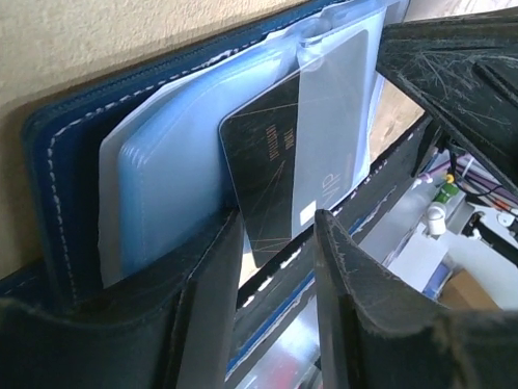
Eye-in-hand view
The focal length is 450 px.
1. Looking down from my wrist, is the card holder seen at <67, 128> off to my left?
yes
